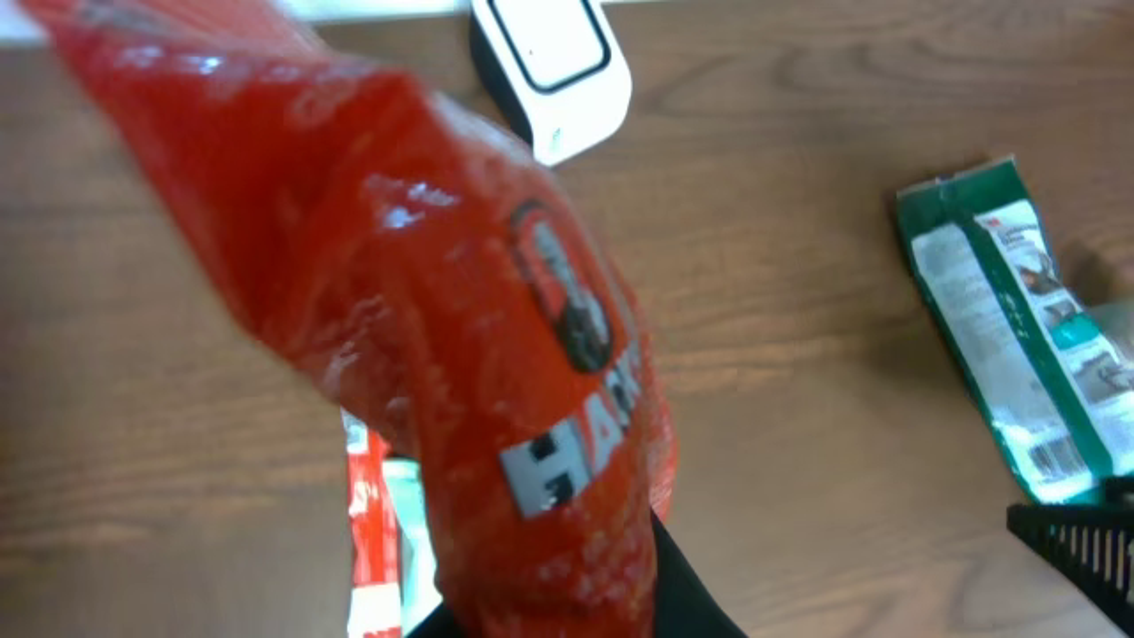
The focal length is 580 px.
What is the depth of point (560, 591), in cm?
6.3
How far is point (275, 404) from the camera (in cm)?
37.5
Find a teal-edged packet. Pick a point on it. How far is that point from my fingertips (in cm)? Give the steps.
Where the fingertips would meet: at (565, 523), depth: about 9.5 cm
Teal-edged packet: at (1049, 378), depth: about 47.0 cm
Ahead = object depth - fingertip depth = 47.0 - 9.5 = 37.5 cm
Right of the fingertips: about 39.6 cm
Down from the fingertips: about 1.5 cm
Straight-line distance = sqrt(ahead^2 + right^2 + down^2) = sqrt(37.5^2 + 39.6^2 + 1.5^2) = 54.6 cm
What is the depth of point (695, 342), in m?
0.44
